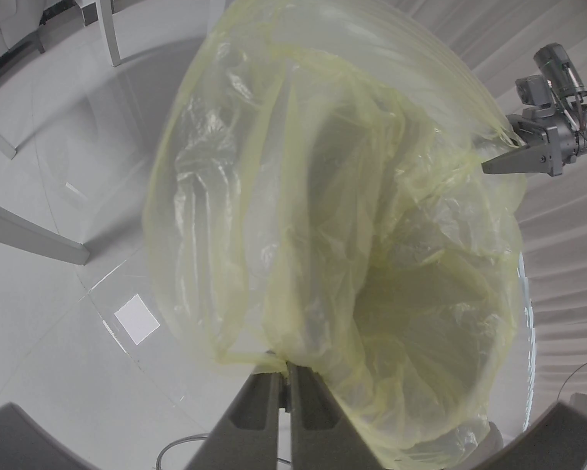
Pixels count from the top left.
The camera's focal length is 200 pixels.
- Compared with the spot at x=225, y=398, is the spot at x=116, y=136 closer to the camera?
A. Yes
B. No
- B. No
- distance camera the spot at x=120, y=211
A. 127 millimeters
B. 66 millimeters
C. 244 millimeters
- C. 244 millimeters
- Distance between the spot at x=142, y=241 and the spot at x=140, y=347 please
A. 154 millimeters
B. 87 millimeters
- A. 154 millimeters
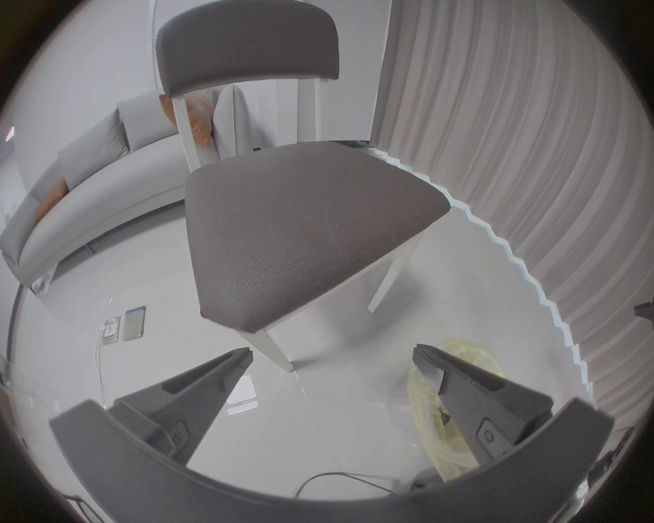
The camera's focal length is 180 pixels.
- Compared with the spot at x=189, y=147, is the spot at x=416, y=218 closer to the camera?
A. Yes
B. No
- A. Yes
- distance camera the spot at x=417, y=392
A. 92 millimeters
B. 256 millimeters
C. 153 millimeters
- B. 256 millimeters
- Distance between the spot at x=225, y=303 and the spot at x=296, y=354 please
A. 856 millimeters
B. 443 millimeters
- B. 443 millimeters
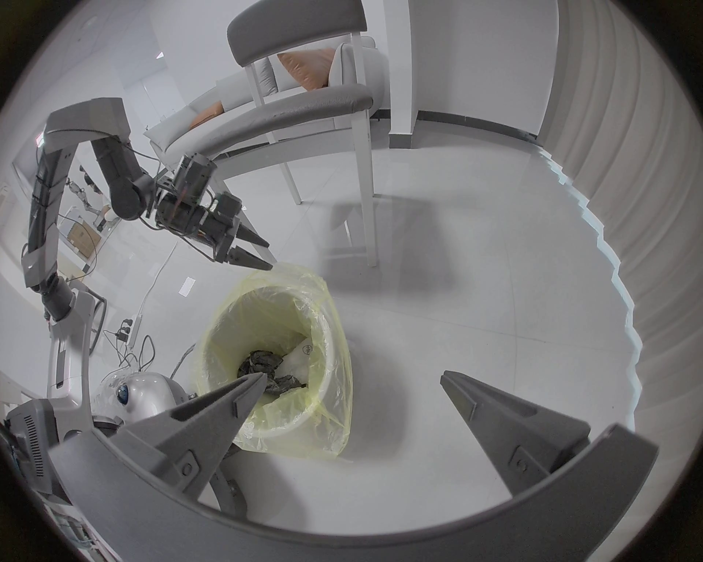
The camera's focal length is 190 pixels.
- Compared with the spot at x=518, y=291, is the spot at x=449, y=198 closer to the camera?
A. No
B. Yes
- A. No
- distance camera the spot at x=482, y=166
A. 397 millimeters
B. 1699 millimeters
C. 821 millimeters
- C. 821 millimeters
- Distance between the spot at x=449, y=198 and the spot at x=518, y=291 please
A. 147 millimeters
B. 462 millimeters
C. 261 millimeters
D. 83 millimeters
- B. 462 millimeters
